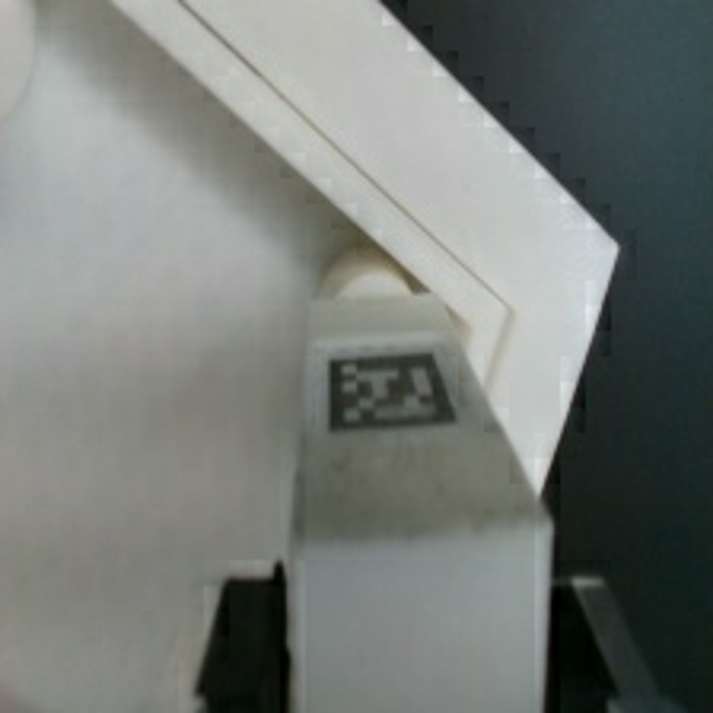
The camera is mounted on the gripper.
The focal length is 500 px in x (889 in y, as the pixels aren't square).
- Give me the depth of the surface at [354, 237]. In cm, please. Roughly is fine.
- 15 cm
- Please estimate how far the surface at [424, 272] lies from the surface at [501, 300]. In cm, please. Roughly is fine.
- 2 cm
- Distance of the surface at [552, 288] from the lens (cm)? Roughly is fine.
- 13 cm
